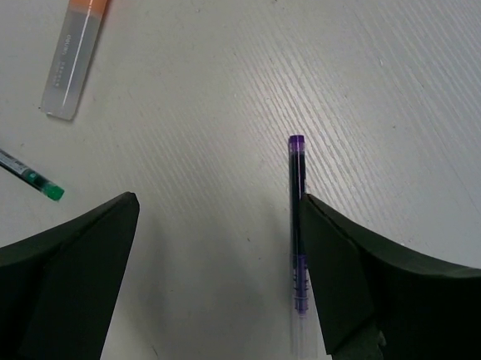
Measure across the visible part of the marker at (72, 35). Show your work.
Actual size ≈ 2.2 cm
Endpoints: (61, 32), (94, 41)
Size in the image = √((94 − 61)² + (41 − 32)²) = 34 px
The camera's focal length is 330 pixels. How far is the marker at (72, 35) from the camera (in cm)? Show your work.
Depth = focal length × actual size / size in the image = 330 × 2.2 / 34 = 21.4 cm
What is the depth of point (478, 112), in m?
0.207
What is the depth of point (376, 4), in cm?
21.7
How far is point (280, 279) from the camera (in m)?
0.211
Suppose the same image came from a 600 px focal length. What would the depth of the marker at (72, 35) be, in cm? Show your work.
Depth = focal length × actual size / size in the image = 600 × 2.2 / 34 = 38.8 cm
